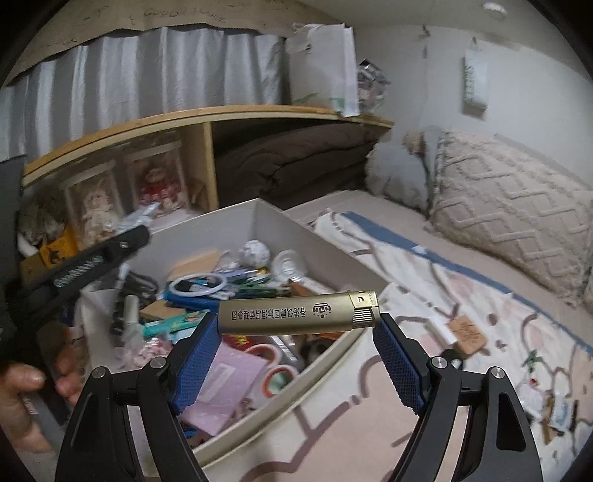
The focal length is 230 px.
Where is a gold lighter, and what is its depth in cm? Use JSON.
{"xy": [298, 313], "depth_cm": 10.6}
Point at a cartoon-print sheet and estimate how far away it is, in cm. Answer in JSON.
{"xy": [463, 297], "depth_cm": 35.7}
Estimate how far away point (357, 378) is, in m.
0.259
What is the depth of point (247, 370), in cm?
18.0
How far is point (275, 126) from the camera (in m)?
0.674
